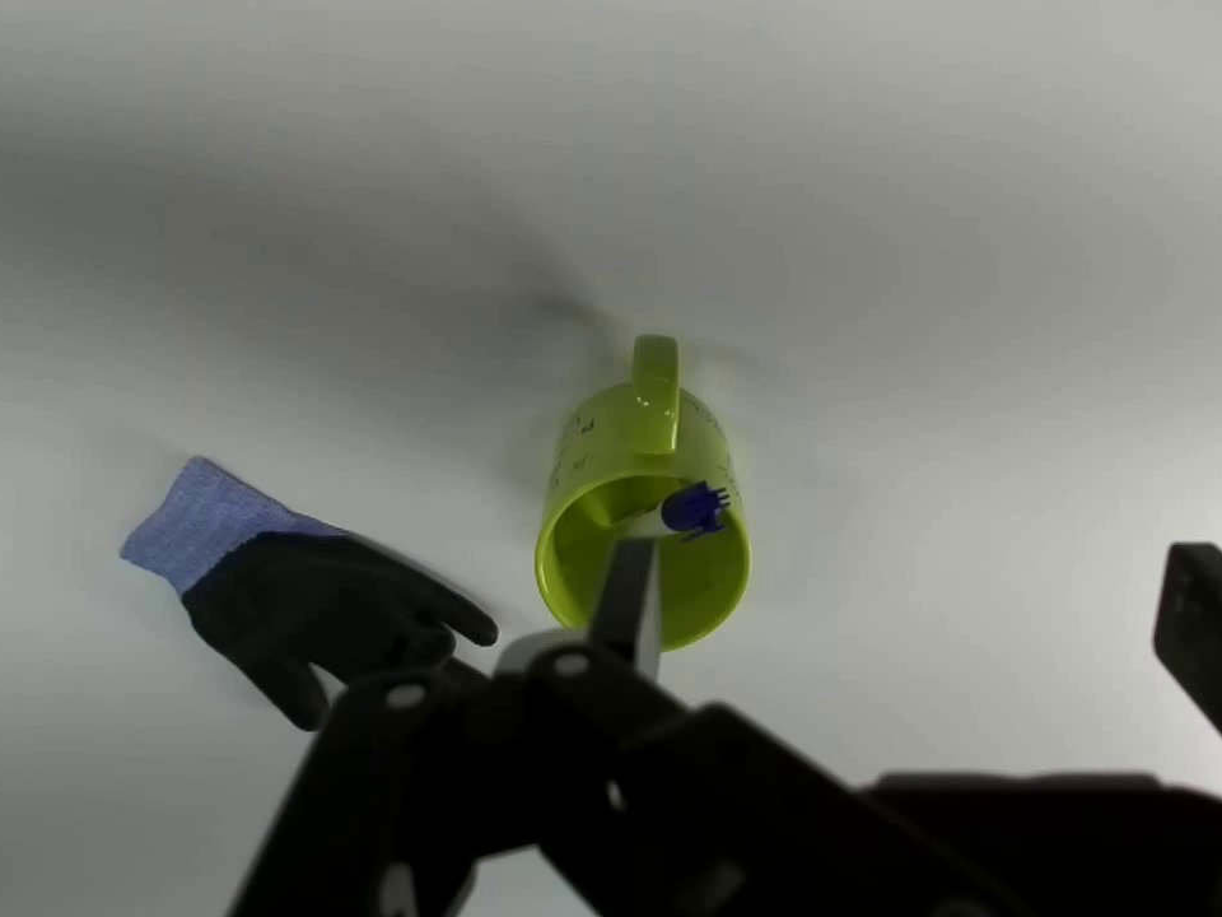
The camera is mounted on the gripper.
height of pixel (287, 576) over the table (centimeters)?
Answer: 2 centimeters
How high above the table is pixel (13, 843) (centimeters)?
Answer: 0 centimeters
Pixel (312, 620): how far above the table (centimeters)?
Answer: 2 centimeters
